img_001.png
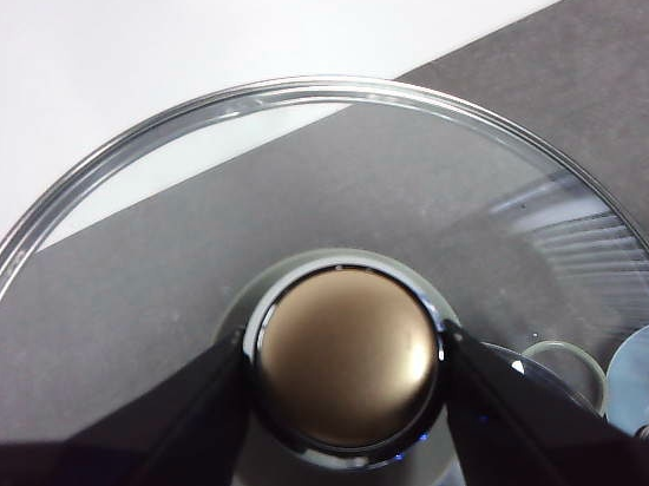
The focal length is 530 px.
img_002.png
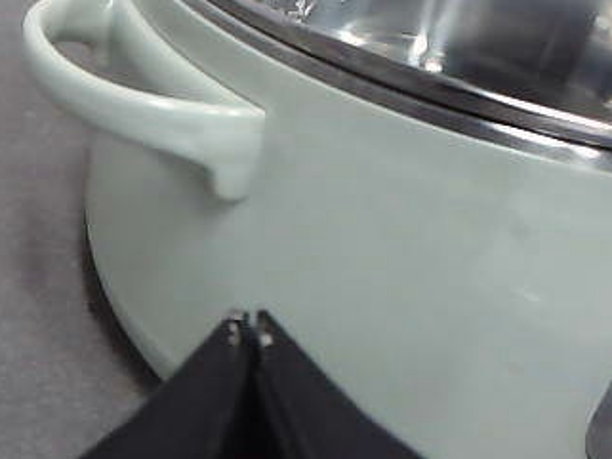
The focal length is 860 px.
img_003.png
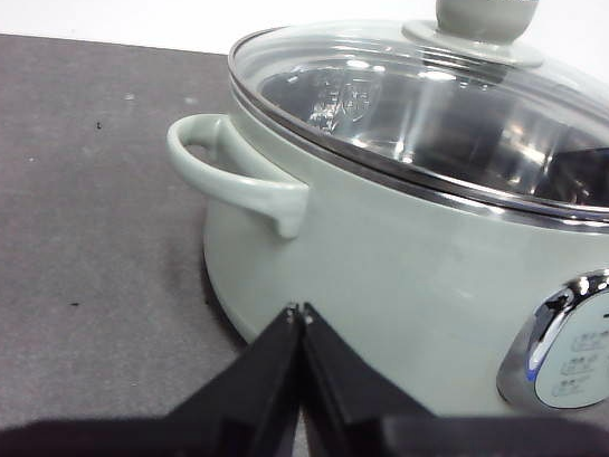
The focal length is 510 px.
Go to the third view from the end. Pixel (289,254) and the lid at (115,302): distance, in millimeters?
Around 224 millimetres.

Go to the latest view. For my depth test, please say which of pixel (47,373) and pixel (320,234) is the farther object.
Pixel (47,373).

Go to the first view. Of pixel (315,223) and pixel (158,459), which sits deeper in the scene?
It would be pixel (315,223).

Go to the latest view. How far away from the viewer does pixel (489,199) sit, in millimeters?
About 172 millimetres from the camera.

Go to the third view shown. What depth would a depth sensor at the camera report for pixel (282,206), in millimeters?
The depth is 197 millimetres.

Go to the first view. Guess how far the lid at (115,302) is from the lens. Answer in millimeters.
It's about 679 millimetres away.

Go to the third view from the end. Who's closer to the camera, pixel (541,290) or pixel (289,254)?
That's pixel (541,290).

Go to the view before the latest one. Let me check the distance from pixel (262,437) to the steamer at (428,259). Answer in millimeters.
93 millimetres

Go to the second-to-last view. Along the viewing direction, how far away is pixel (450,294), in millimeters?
195 millimetres, roughly.

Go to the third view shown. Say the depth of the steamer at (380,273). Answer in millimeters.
Roughly 195 millimetres.

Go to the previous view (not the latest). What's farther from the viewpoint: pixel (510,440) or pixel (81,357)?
Pixel (81,357) is the farther one.

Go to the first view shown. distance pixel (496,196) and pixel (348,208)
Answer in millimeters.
That's roughly 185 millimetres.

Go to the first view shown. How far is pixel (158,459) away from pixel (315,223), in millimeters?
That's roughly 607 millimetres.

